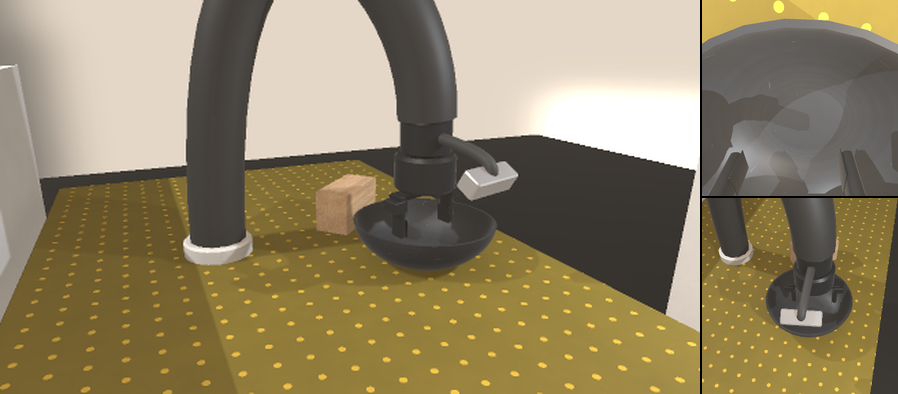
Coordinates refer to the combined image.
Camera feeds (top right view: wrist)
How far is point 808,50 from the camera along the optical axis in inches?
3.67

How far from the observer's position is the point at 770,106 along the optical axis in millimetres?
139

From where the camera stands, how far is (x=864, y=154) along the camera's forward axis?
0.477 feet

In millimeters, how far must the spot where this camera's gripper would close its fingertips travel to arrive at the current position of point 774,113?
43

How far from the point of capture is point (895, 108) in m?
0.107

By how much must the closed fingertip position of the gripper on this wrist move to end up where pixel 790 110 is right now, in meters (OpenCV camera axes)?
(-0.003, -0.038, 0.014)

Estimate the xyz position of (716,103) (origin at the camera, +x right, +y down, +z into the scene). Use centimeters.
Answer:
(-6.2, 0.4, 11.7)

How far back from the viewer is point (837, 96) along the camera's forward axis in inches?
5.00

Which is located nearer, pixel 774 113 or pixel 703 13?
pixel 703 13

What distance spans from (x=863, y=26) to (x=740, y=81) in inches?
3.76

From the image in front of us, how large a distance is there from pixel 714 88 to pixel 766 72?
0.036m

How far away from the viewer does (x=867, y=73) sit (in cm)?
9.8

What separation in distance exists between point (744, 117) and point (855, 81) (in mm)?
101

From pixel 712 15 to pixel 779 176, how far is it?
15.8 centimetres

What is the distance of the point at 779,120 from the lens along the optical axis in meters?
0.146

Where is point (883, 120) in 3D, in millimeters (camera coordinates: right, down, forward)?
(70, 19, 121)

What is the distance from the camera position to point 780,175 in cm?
16.7

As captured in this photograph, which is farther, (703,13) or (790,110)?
(790,110)

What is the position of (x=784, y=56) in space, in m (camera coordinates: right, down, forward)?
(-0.010, -0.027, 0.099)

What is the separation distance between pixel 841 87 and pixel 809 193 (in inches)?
4.78

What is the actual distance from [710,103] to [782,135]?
72 millimetres

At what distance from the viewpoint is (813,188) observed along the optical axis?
0.164 m
